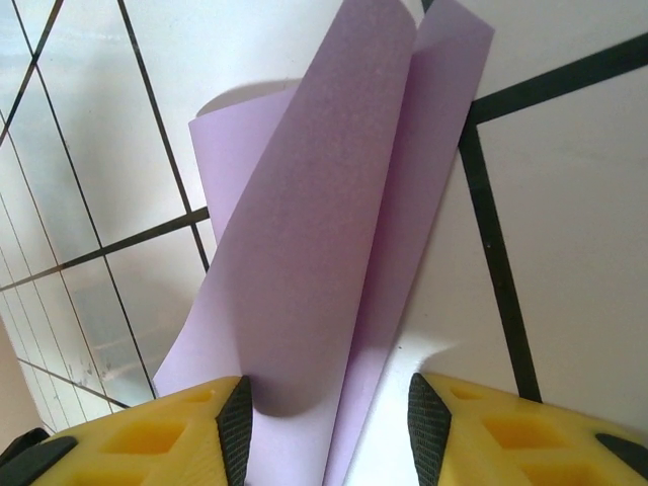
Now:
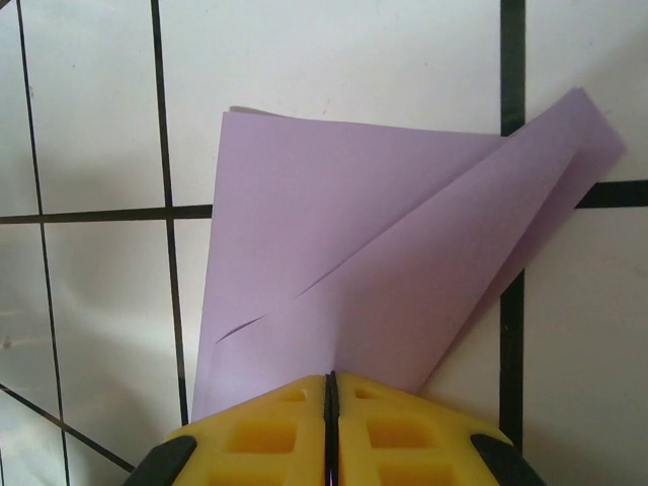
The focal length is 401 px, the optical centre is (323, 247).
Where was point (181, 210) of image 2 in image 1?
[199, 212]
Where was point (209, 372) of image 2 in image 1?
hidden
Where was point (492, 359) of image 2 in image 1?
[484, 281]
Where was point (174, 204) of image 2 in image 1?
[192, 208]
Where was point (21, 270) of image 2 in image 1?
[102, 300]
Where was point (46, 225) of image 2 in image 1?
[107, 256]
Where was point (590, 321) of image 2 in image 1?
[565, 219]
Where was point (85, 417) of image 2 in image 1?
hidden
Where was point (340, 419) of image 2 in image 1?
on the gripper
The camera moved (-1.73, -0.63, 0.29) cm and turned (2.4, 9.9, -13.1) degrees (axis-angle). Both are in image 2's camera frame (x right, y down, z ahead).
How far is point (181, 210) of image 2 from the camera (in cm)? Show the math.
In image 1: (199, 212)
Lens distortion: small
With the camera's turn undone = (199, 212) rotated by (-2.4, -9.9, 13.1) degrees = (130, 190)
Shift in x = 130 - 181 = -51 px
Pixels from centre = 130 - 323 = -193 px
Depth = (focal length × move right - pixels from centre × move ahead) / shift = (401 × (-1.73) - (-193) × 0.29) / (-51) = (-693.73 - (-55.97)) / (-51) = -637.76 / (-51) = 12.5 cm
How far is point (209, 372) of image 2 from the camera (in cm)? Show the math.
In image 1: hidden, so can't triangulate
Estimated depth ≈ 12.3 cm
